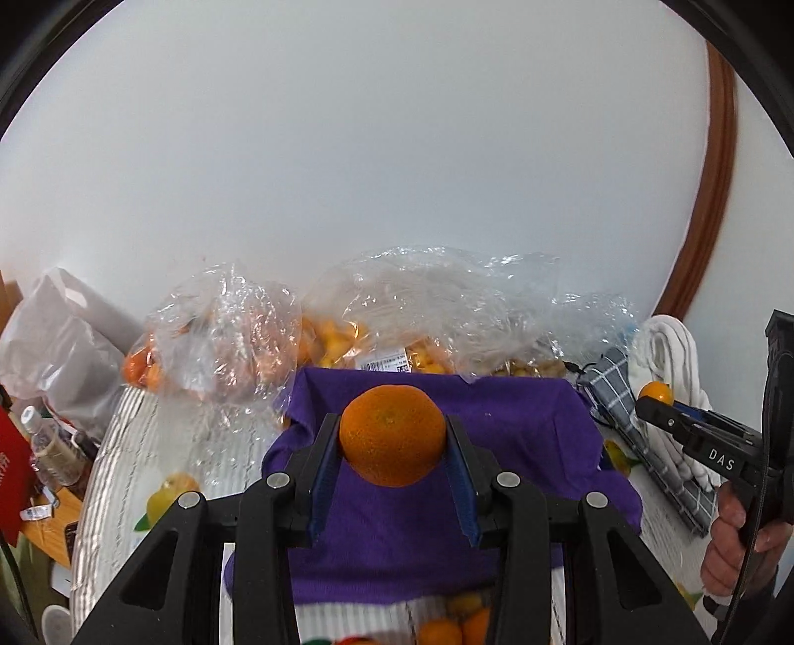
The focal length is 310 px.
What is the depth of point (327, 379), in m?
0.295
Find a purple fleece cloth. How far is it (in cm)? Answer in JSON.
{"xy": [387, 545], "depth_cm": 20.2}
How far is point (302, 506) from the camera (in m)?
0.070
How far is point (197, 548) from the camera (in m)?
0.048
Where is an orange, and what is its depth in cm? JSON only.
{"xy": [392, 428], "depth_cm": 10.2}
